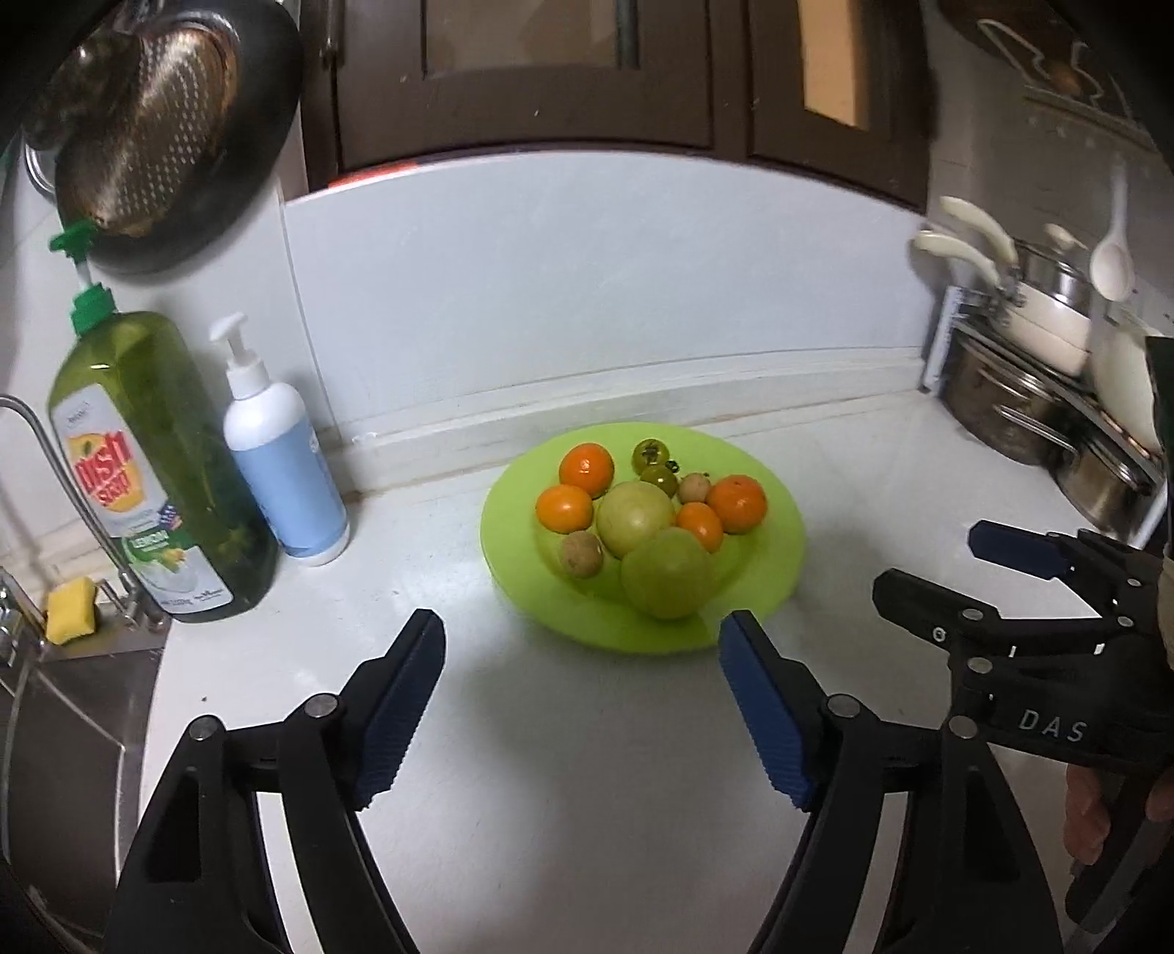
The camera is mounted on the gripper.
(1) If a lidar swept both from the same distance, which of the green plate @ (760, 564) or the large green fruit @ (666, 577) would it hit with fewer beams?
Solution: the large green fruit
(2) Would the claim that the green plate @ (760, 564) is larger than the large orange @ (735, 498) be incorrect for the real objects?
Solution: no
